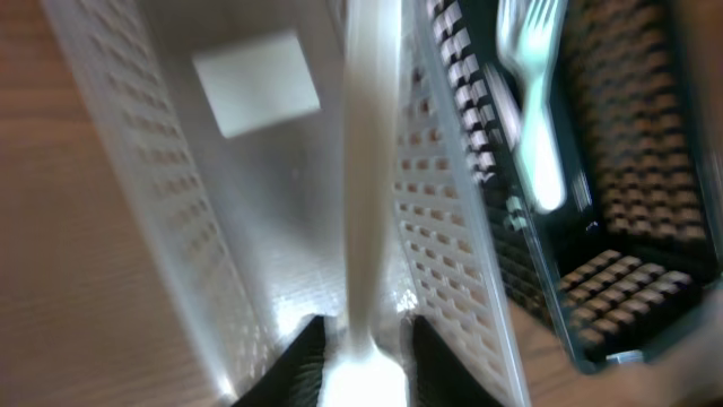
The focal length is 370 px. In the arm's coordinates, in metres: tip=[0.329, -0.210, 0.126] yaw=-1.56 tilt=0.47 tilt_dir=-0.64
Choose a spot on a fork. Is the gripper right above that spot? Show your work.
Fork: pixel (533, 52)
Going straight down, the gripper lands at: (296, 238)
Gap right in the picture ≈ 0.148 m
Gap up in the picture ≈ 0.119 m
Picture right, in the arm's axes = (cos(yaw), sin(yaw)) = (cos(-1.56), sin(-1.56)) = (0.011, -1.000)
Picture up, in the arm's axes = (-sin(yaw), cos(yaw)) = (1.000, 0.011)
Move = gap right · picture right + gap up · picture up = 0.148 · (0.011, -1.000) + 0.119 · (1.000, 0.011) = (0.121, -0.147) m
New position = tip + move = (0.329, -0.210) + (0.121, -0.147) = (0.450, -0.357) m
Distance to move = √(0.121² + (-0.147)²) = 0.190 m
Lined up (within 0.02 m)? 0.190 ≥ 0.02, so no
